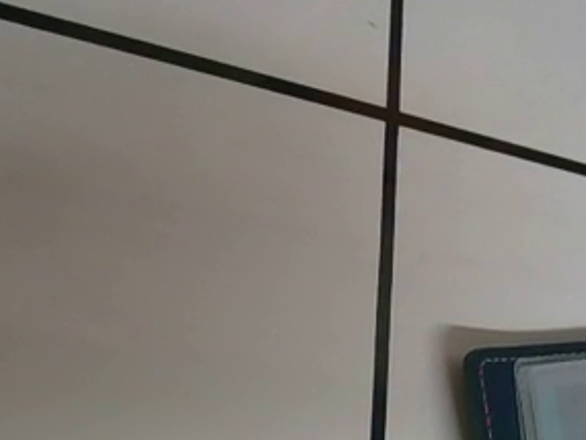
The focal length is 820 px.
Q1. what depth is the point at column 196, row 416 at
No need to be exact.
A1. about 17 cm

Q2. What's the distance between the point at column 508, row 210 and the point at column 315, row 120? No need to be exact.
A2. about 6 cm

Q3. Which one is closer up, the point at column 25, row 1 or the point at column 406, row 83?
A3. the point at column 25, row 1

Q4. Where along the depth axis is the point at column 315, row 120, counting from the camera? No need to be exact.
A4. about 20 cm

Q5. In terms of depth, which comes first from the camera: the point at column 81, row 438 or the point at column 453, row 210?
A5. the point at column 81, row 438

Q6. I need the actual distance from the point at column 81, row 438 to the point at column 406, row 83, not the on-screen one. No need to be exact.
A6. about 12 cm

